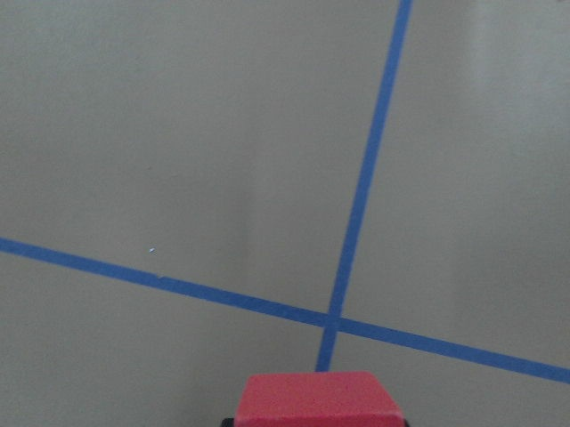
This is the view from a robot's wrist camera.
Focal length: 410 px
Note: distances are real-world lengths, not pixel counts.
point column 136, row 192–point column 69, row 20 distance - 16.0 centimeters
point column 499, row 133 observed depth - 31.5 centimeters
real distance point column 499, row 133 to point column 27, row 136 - 36.9 centimeters
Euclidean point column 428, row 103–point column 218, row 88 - 16.5 centimeters
